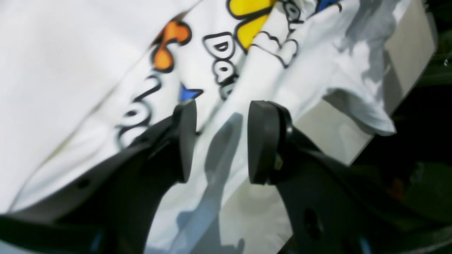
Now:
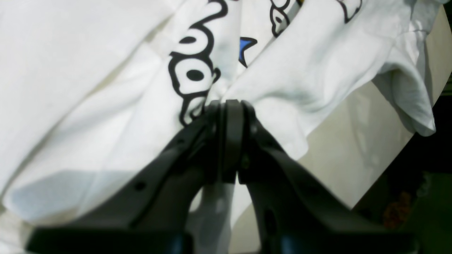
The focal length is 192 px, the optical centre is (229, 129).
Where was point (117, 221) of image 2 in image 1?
on the gripper
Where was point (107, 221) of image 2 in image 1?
on the gripper
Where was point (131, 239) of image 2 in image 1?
on the gripper
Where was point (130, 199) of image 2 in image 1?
on the gripper
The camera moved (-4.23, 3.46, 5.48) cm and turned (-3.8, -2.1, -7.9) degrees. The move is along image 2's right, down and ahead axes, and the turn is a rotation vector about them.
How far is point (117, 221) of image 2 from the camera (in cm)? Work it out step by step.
In image 1: it moves with the camera, so can't triangulate
Depth by eye: about 5.0 cm
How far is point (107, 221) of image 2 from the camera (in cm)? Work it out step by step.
In image 1: it moves with the camera, so can't triangulate
Depth by eye: about 5.0 cm
